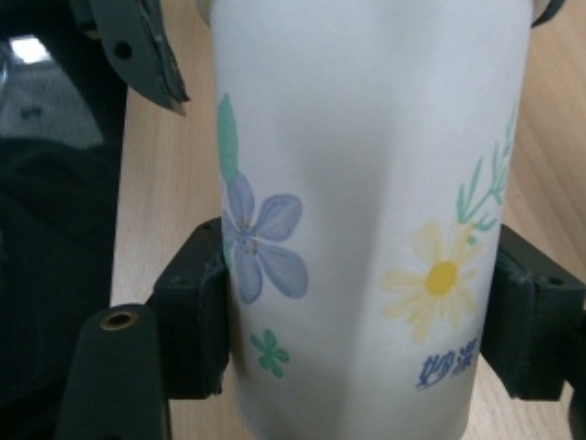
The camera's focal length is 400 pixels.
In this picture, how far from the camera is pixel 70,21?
About 348 millimetres.
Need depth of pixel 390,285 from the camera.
About 61 millimetres.
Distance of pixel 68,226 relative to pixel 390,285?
About 250 millimetres.
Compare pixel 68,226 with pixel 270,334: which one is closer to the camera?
Pixel 270,334.
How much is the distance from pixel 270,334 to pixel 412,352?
About 25 millimetres.
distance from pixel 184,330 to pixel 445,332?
About 45 millimetres.
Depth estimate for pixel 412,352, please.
About 66 millimetres.
